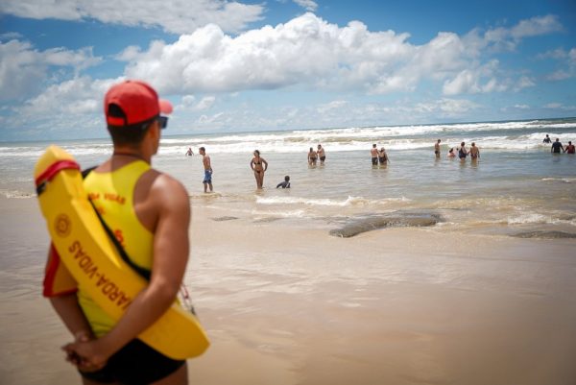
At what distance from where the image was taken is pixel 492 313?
4027mm

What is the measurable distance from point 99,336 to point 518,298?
13.9ft

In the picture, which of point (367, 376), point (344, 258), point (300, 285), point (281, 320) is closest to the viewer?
point (367, 376)

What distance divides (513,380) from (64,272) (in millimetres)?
2976

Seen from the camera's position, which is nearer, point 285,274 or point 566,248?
point 285,274

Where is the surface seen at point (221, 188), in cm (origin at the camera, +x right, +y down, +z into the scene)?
(-279, -16, 1739)

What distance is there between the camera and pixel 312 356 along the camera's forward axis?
3318 mm

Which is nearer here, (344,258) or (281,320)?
(281,320)

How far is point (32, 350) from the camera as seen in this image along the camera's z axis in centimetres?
349

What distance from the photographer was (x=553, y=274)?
17.0 ft

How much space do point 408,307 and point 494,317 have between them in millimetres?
788

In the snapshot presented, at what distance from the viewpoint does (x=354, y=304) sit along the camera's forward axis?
433 cm

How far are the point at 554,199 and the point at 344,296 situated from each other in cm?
959

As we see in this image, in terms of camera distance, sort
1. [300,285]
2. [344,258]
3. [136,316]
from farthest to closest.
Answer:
[344,258] → [300,285] → [136,316]

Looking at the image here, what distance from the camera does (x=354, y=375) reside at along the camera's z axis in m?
3.05

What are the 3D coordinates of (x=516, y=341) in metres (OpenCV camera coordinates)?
(1.91, 1.24, 3.48)

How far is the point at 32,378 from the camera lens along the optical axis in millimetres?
3096

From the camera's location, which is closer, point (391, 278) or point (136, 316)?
point (136, 316)

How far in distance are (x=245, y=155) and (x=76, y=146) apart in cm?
4769

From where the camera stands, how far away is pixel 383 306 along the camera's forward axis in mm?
4250

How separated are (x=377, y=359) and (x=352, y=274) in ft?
7.15

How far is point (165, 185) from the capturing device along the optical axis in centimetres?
154

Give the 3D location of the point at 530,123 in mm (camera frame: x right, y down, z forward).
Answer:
(41884, -11943, 71875)
